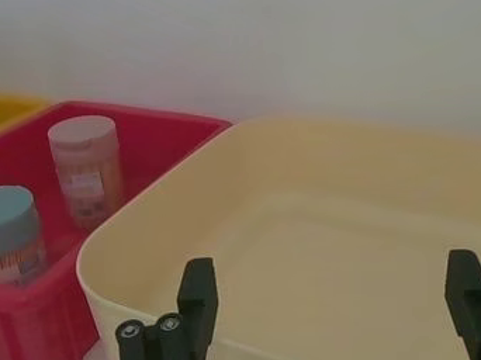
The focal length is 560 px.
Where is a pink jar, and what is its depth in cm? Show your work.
Location: (83, 141)
Edge pixels: (60, 177), (119, 164)
Apparent size = √((119 − 60)² + (177 − 164)²) = 60 px
Real size ≈ 4.3 cm
Depth = focal length × real size / apparent size = 560 × 4.3 / 60 = 40.1 cm
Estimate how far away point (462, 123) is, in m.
0.432
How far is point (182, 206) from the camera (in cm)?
37.8
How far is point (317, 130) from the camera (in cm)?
45.1
